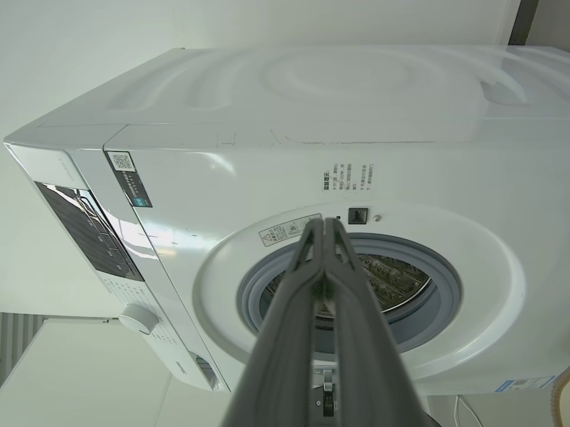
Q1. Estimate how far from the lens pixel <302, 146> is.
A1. It's 0.262 metres away.

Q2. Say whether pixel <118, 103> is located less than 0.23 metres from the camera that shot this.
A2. no

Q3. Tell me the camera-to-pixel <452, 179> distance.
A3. Roughly 0.263 metres from the viewpoint.

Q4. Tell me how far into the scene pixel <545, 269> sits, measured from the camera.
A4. Roughly 0.329 metres from the viewpoint.

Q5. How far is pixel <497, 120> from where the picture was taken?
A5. 0.272 metres or so.

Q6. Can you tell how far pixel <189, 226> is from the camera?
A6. Roughly 0.339 metres from the viewpoint.

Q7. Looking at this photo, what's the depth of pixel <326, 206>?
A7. Around 0.323 metres.

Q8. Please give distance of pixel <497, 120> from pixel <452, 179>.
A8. Roughly 0.084 metres.

